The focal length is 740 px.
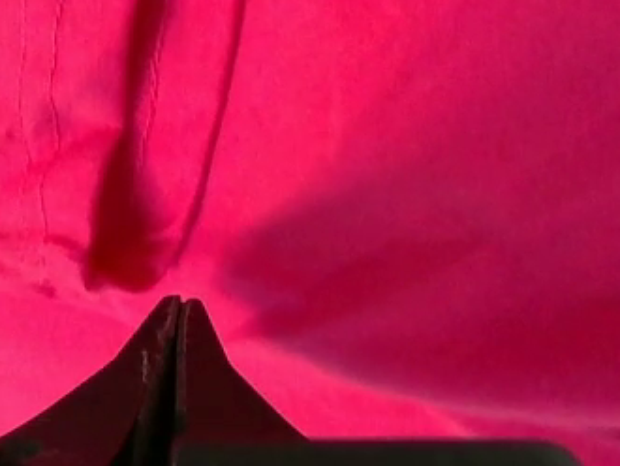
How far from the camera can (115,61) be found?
138 millimetres

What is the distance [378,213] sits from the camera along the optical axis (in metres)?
0.145

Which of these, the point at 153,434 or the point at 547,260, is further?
the point at 547,260

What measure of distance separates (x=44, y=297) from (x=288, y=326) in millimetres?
76

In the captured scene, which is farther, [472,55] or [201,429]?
[472,55]

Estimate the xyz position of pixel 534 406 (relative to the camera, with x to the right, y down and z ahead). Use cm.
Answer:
(4.1, 3.2, 14.4)

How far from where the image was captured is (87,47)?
0.450 feet

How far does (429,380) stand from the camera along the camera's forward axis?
151 mm

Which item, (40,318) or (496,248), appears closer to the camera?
(496,248)

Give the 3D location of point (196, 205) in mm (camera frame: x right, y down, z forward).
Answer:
(-25, -6, 159)

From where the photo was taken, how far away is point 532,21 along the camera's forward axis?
4.55 inches

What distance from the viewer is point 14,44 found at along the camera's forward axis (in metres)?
0.141

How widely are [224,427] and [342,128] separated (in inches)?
2.71

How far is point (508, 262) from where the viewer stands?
0.457 feet

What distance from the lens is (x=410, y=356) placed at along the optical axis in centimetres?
15.1

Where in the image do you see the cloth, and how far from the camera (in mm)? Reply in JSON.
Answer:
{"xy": [138, 235], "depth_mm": 161}

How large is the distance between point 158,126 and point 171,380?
0.208ft

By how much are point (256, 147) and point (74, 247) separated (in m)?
0.045
